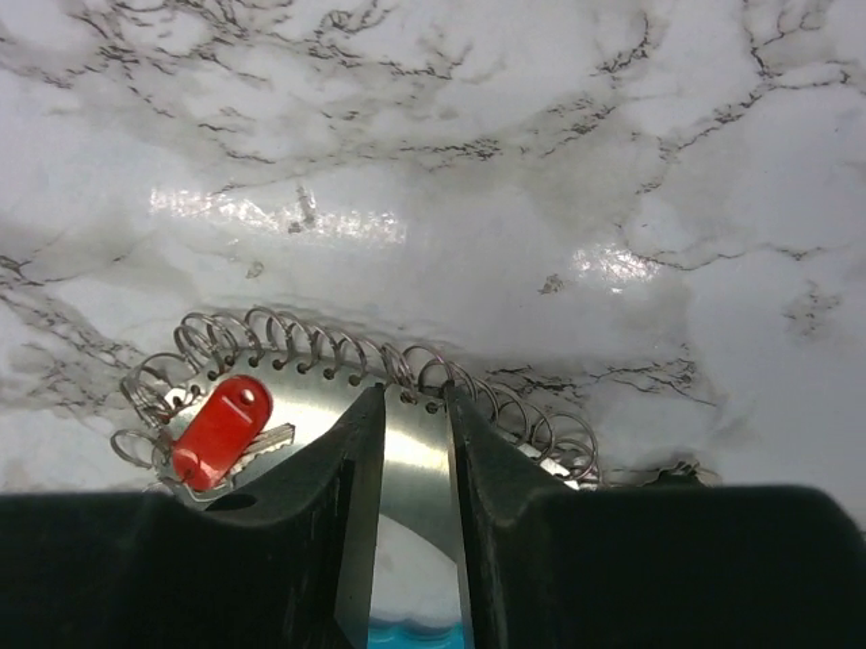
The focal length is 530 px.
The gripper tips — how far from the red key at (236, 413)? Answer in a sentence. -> The red key at (236, 413) is 0.080 meters away.
